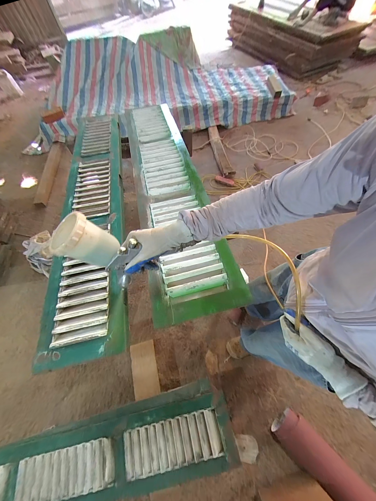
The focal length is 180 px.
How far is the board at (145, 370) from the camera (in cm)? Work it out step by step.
Edges: (140, 342), (148, 398)
True span ≈ 35.2 cm
Span in pixels = sqrt((148 - 140)^2 + (398 - 342)^2) = 57 px
Distance = focal length * true span / span in pixels = 180 * 35.2 / 57 = 111.2 cm
